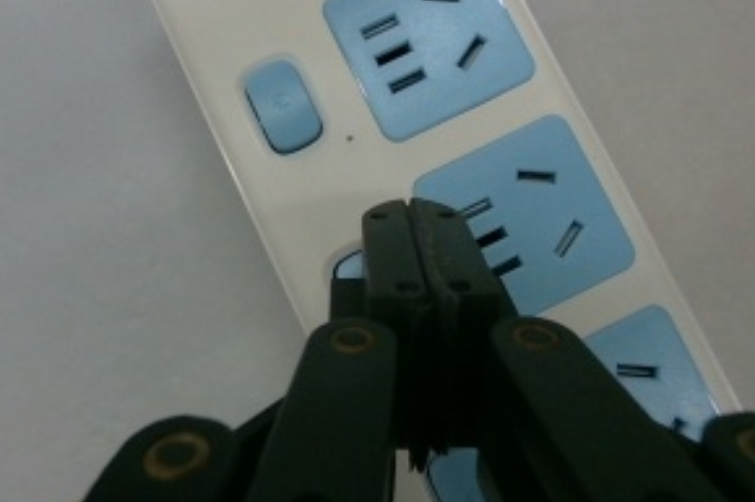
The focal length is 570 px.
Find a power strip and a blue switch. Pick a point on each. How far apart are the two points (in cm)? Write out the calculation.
Power strip: at (240, 14), depth: about 11.8 cm
Blue switch: at (282, 102), depth: about 11.4 cm
Offset in the image plane: about 2.1 cm
Depth offset = 11.8 - 11.4 = 0.4 cm
Distance = sqrt(offset in the image plane^2 + depth offset^2) = sqrt(2.1^2 + 0.4^2) = 2.1 cm
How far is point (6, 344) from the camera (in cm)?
14.1
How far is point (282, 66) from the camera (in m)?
0.114
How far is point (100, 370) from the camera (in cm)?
14.0
